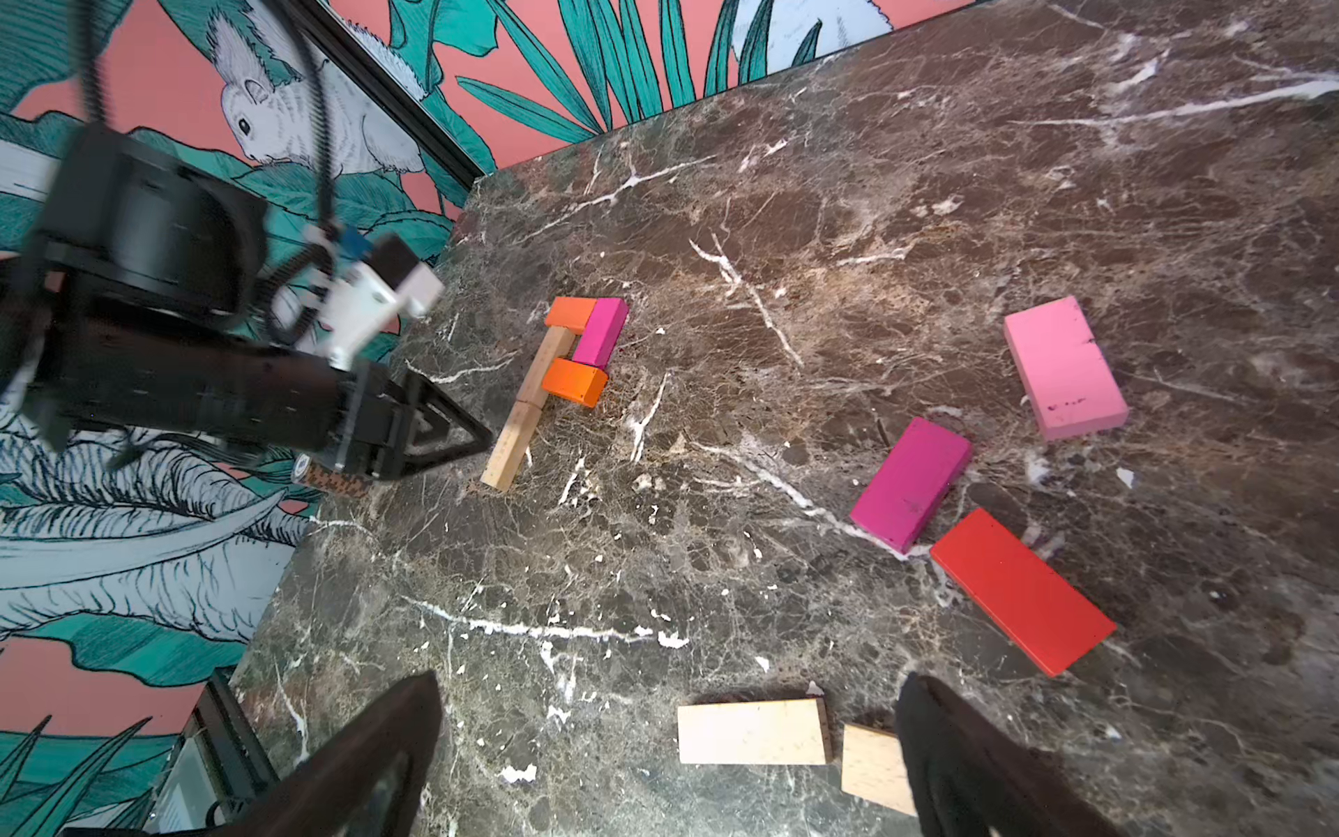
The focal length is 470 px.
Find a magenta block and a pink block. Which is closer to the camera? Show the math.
Magenta block: pixel (607, 321), depth ≈ 40.4 cm
Pink block: pixel (927, 460), depth ≈ 23.3 cm
Depths: 23.3 < 40.4
Closer to the camera: pink block
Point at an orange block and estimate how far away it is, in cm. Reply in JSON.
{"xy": [574, 381], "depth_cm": 39.9}
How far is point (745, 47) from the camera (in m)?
0.46
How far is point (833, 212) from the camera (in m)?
0.34
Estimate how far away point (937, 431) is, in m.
0.24
